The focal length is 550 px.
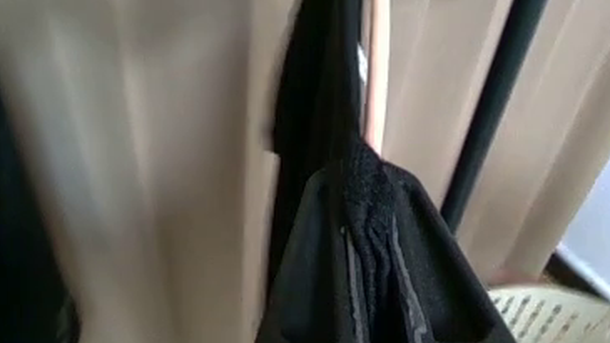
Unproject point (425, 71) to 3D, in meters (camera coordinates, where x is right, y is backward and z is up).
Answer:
(0.143, -0.639, 0.117)

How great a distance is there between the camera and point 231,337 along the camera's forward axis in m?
0.937

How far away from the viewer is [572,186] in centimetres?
118.7

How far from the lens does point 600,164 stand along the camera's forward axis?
113.2cm

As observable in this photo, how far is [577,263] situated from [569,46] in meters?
0.748

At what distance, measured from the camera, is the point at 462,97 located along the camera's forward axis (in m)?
0.696

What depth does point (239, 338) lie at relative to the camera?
3.159 feet

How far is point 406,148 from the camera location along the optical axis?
0.744 m

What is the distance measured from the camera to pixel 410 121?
2.269 feet

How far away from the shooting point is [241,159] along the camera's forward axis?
2.190 ft

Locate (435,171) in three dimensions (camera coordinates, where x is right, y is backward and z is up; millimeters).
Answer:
(192, -786, 0)

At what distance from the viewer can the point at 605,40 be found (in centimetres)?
89.6

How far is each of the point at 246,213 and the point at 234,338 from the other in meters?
0.325

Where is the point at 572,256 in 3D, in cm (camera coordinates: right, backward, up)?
(69.9, -136.7, -22.2)
